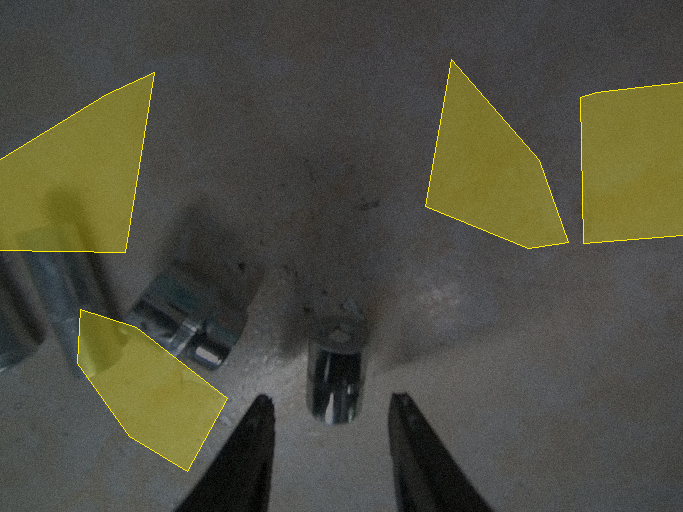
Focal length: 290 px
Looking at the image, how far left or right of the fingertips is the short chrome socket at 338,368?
Right: 0.2 inches
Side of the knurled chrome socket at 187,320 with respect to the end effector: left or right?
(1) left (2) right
1
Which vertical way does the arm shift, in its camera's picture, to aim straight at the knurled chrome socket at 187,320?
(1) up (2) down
1
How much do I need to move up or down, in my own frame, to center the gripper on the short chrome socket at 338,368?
Up: 0.7 inches
